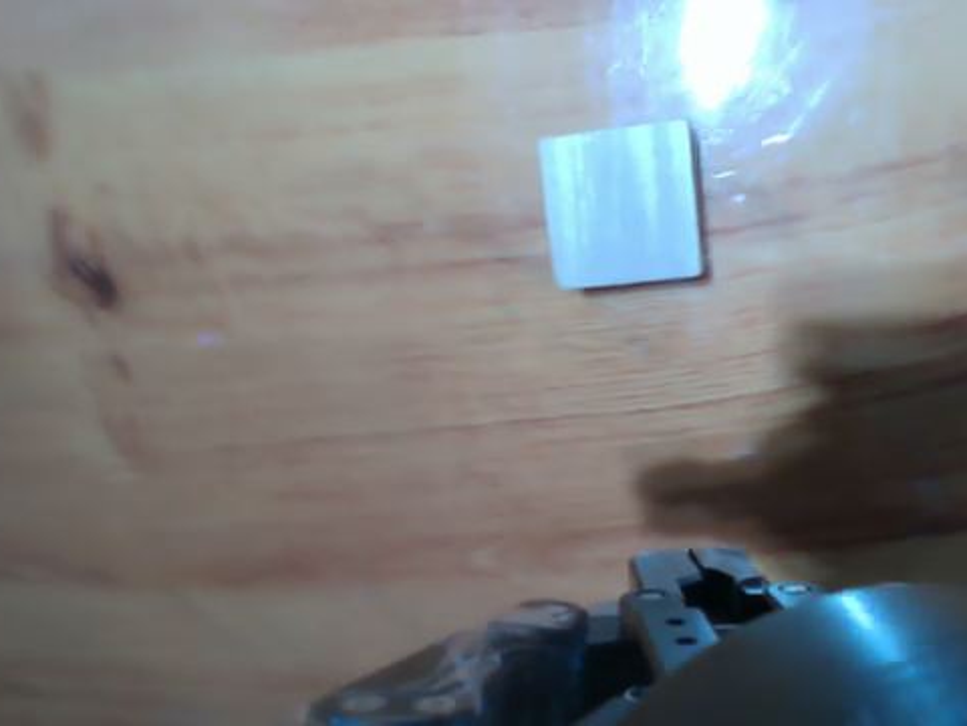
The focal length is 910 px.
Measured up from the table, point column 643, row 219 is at 5.8 centimeters.
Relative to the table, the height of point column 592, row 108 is 0.0 centimeters.
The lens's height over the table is 41.6 centimeters.
